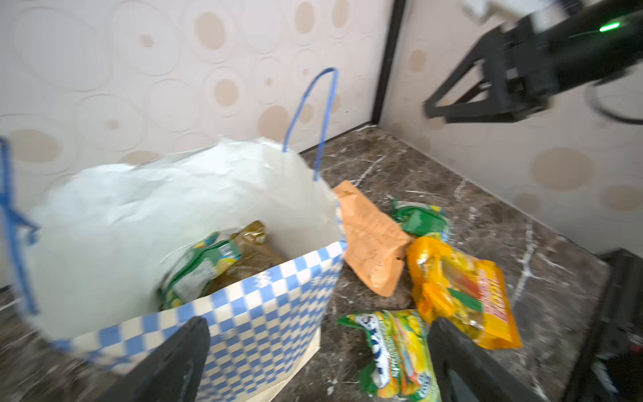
Ranking pixel x=432, y=308 and pixel x=391, y=36 by distance from the camera, which comes out farther? Use a full sentence.
=> Given pixel x=432, y=308 and pixel x=391, y=36, the farther one from the lens is pixel x=391, y=36.
I'd like the distance from the camera to pixel x=298, y=99. Use a full sentence.
=> Looking through the camera, pixel x=298, y=99 is about 65.5 cm away.
Please tell me the depth of pixel x=197, y=252 as seen from the camera. Use a full sentence.
=> The camera depth at pixel x=197, y=252 is 38.2 cm.
Distance of pixel x=387, y=93 from the lens? Use a full sentence.
=> By my estimate, pixel x=387, y=93 is 83.2 cm from the camera.
I'd like the distance from the camera to pixel x=105, y=36. Use a full sentence.
=> Measured from the camera, pixel x=105, y=36 is 36.0 cm away.
What is the depth value of pixel x=508, y=213? Use a full sentence.
=> Pixel x=508, y=213 is at a depth of 56.9 cm.
Pixel x=391, y=36 is how far from pixel x=387, y=93? Use a full sentence.
=> Between pixel x=387, y=93 and pixel x=391, y=36, the distance is 17.0 cm.
